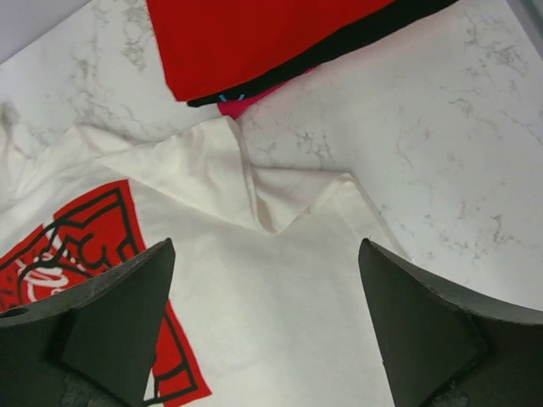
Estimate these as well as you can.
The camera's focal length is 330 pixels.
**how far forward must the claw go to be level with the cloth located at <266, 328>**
4.0 centimetres.

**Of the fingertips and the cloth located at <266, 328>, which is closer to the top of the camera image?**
The fingertips.

